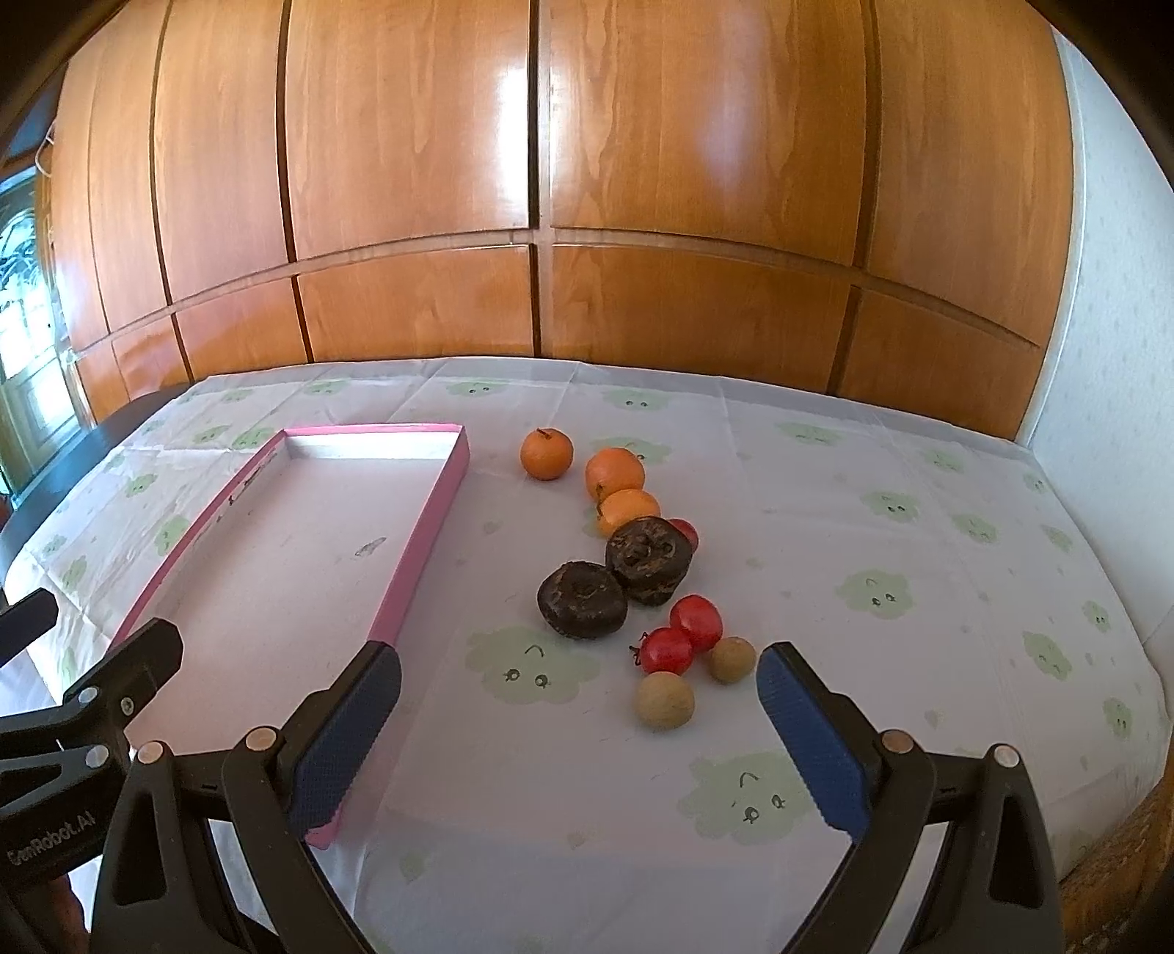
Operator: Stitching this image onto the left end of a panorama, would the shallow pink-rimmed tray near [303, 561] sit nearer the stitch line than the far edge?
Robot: no
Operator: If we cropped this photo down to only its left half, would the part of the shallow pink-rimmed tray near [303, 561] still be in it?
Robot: yes
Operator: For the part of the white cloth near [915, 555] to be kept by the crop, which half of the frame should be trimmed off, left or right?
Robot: left
